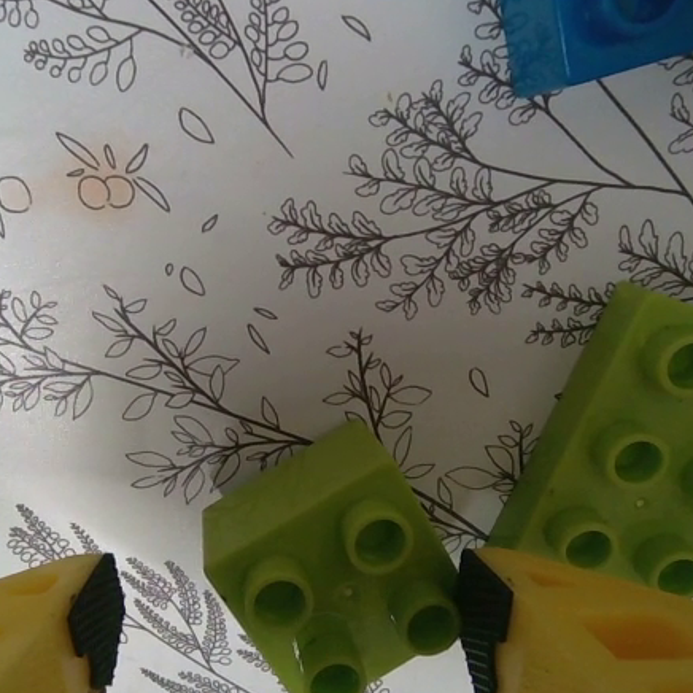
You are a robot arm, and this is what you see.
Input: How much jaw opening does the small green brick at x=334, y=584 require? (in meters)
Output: 0.032m.
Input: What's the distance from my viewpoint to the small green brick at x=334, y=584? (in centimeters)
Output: 9.4cm.
